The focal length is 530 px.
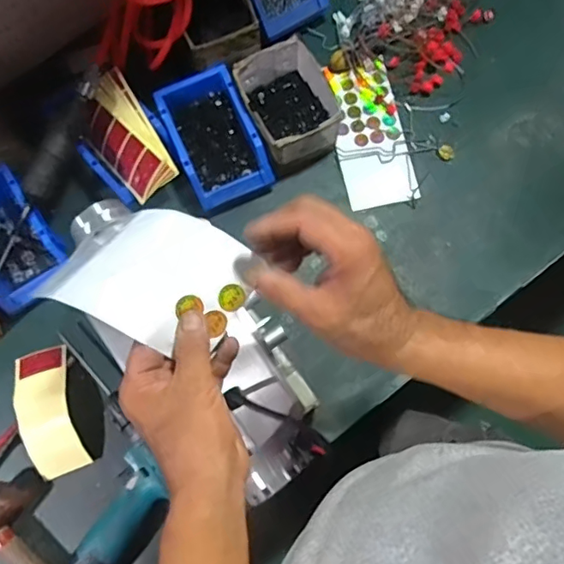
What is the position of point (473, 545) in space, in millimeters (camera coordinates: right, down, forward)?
(87, 120, 241)

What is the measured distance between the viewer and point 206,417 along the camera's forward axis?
1.179 feet

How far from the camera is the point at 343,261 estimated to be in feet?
1.194

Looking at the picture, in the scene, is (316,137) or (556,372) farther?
(316,137)

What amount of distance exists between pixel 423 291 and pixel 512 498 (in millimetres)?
537

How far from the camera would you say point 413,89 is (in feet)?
2.728

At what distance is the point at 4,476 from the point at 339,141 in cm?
68.0

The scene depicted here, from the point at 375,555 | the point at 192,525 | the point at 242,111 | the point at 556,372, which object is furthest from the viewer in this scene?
the point at 242,111

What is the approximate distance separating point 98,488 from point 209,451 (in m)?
0.442

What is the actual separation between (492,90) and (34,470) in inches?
34.58

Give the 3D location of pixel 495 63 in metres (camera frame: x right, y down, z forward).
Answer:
(0.339, -0.348, 0.844)

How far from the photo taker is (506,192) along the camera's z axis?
80.5cm

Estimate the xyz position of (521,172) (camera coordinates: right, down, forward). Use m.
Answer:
(0.370, -0.169, 0.819)

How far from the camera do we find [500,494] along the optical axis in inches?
10.41

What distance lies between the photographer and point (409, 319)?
1.281ft

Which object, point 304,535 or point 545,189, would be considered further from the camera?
point 545,189

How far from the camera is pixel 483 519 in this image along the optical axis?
0.254 m

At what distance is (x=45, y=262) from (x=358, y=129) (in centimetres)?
52.1

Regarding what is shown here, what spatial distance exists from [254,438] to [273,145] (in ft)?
1.294

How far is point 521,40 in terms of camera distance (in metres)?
0.852

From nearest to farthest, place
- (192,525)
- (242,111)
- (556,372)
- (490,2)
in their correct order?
1. (192,525)
2. (556,372)
3. (242,111)
4. (490,2)

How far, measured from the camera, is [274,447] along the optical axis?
0.582 meters

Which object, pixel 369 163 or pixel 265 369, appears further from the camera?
pixel 369 163
